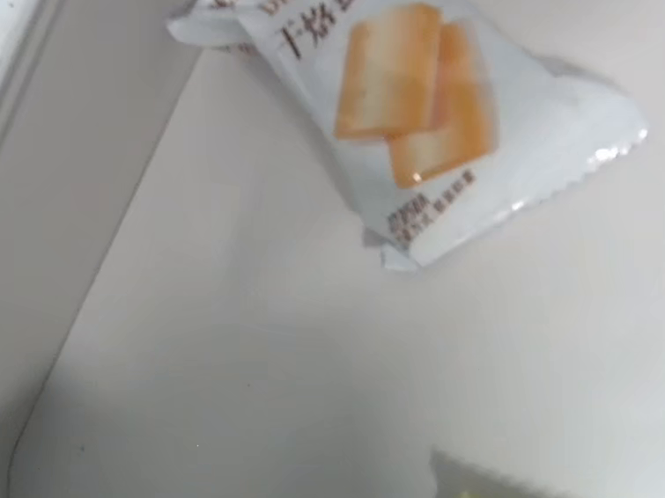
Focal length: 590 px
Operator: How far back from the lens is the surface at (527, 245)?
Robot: 126 millimeters
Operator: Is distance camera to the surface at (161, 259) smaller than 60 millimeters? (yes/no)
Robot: No
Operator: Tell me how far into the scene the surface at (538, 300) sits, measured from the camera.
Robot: 126 millimeters
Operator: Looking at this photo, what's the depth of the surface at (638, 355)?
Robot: 122 millimeters
